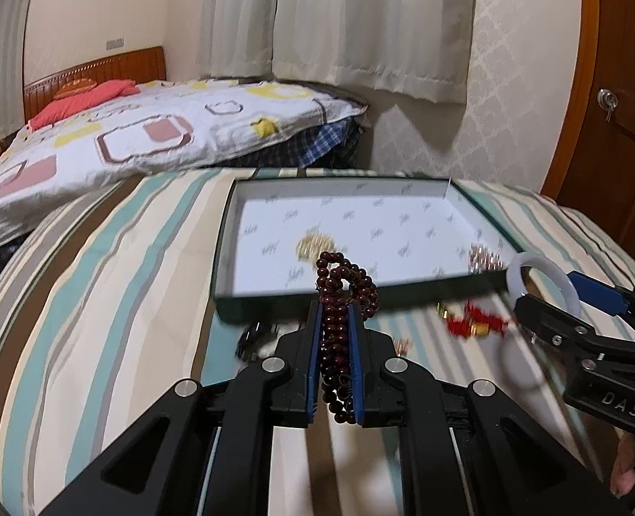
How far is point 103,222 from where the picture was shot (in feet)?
1.070

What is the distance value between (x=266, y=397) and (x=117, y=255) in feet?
0.998

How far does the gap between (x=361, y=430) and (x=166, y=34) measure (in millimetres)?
2944

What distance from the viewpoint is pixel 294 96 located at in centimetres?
88.7

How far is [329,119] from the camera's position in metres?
0.867

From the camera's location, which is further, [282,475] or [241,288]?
[241,288]

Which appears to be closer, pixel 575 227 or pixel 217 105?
pixel 575 227

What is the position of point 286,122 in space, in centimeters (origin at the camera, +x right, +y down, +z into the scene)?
(-9.6, -39.9, 76.5)

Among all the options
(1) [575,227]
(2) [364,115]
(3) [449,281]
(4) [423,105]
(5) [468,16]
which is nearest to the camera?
(3) [449,281]

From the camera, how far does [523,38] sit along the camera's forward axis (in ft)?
1.557

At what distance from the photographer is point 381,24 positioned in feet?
2.302

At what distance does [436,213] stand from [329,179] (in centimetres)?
16.2

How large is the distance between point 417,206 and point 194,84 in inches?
60.27

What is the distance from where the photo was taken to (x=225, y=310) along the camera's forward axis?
8.18 inches

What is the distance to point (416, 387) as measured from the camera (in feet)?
0.225

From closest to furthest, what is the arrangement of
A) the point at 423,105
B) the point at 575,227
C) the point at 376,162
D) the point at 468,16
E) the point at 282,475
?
the point at 282,475, the point at 575,227, the point at 468,16, the point at 423,105, the point at 376,162

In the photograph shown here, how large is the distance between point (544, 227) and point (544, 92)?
54.6 cm

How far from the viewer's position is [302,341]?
0.095 m

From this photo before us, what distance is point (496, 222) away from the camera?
0.316 m

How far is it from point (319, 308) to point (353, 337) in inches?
0.96

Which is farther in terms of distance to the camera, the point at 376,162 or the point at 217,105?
the point at 376,162

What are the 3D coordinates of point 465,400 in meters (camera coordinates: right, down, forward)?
(0.041, 0.041, 0.065)

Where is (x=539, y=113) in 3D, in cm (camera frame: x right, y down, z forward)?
(67.6, -43.7, 57.9)
